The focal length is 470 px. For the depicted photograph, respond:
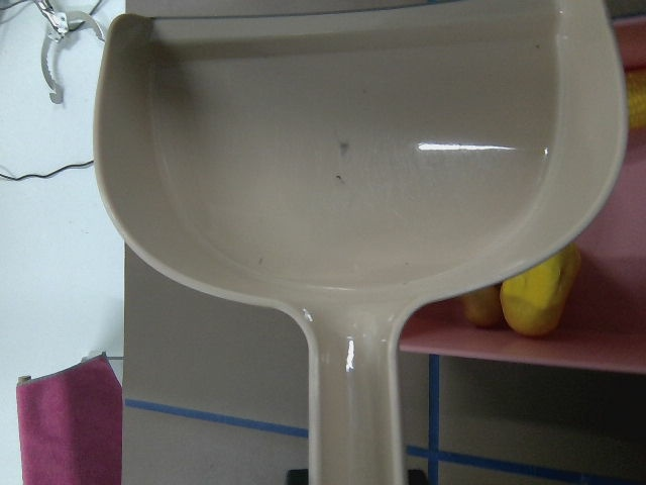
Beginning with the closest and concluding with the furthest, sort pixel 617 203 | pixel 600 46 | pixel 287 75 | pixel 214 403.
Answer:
pixel 600 46, pixel 287 75, pixel 617 203, pixel 214 403

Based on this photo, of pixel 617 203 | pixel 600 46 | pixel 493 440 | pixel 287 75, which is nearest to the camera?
pixel 600 46

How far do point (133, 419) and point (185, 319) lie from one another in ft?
0.505

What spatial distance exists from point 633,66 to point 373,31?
0.920 feet

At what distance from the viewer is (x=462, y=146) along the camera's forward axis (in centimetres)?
22.5

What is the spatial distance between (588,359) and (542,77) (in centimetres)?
21.6

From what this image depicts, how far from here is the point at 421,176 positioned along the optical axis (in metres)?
0.223

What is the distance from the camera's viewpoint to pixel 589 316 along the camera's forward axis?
41.6 centimetres

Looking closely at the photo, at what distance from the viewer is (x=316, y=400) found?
0.147 meters

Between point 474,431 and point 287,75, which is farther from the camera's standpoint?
point 474,431

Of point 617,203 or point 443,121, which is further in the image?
point 617,203

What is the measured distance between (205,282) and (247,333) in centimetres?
38.8

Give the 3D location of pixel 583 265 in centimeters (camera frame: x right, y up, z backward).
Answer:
(23.2, -1.8, -41.7)

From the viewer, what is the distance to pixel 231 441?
0.553m

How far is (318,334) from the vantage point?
15.5 centimetres

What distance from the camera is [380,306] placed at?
16.2 cm

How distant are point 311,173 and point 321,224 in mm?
27

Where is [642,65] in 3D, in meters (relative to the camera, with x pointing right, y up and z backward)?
(0.261, 0.148, -0.382)

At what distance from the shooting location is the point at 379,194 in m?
0.223

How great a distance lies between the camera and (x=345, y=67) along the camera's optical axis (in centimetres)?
23.4

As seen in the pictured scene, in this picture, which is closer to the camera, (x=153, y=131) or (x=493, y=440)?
(x=153, y=131)

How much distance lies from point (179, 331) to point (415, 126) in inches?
17.66

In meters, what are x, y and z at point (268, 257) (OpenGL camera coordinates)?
(-0.025, -0.005, -0.214)
